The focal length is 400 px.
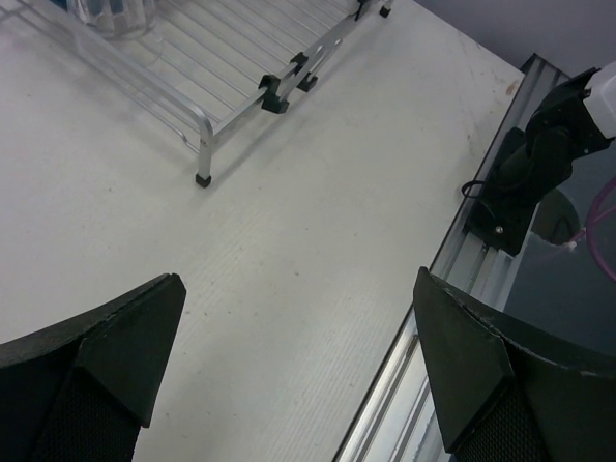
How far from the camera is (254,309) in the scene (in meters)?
0.377

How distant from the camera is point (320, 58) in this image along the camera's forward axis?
0.470m

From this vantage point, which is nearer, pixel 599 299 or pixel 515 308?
pixel 515 308

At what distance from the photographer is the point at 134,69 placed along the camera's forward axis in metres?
0.347

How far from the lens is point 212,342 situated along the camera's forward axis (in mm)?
356

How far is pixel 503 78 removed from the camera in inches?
24.86

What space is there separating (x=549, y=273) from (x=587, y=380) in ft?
1.606

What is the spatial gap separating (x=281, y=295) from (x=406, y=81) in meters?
0.368

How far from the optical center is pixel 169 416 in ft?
1.060

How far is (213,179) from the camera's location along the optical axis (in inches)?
16.73

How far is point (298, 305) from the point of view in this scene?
39.0cm

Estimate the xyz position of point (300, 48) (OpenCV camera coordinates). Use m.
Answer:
(-0.010, -0.245, 0.541)

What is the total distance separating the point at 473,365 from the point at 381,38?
59.4 centimetres

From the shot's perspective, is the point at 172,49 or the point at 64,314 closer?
the point at 64,314

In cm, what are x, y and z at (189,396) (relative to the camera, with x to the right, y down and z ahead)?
(-9.8, 13.7, 33.3)

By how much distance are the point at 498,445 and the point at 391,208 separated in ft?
1.276

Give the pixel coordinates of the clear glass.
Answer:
(113, 2)

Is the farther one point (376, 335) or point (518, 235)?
point (518, 235)
